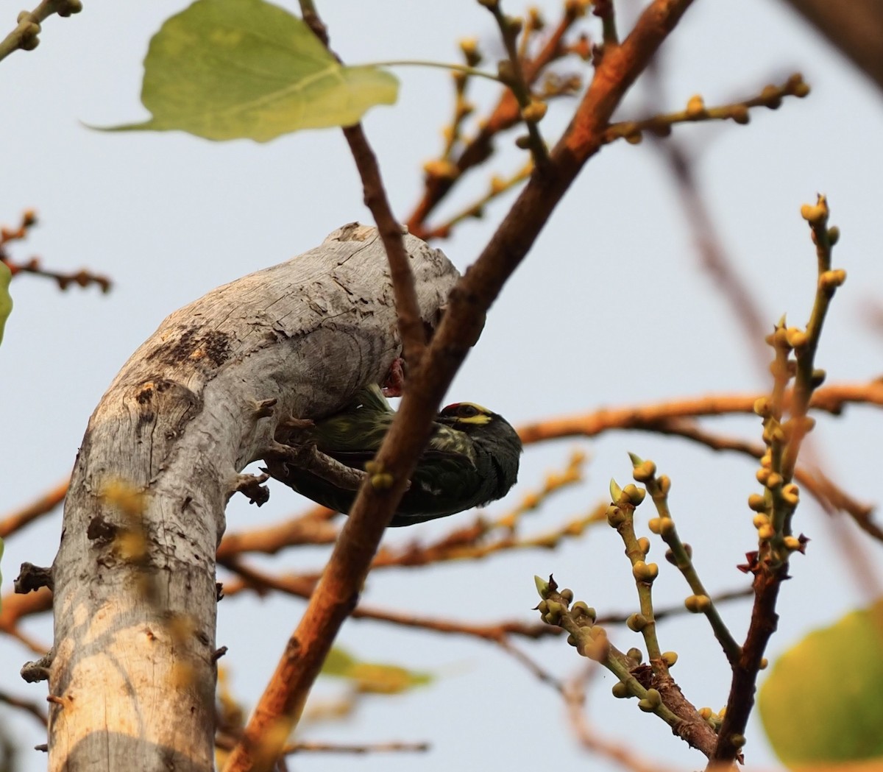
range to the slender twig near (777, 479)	72.2 centimeters.
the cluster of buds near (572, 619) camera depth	88.1 centimeters.
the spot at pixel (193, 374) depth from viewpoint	104.6 centimeters.
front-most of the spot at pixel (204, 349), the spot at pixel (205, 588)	The spot at pixel (205, 588).
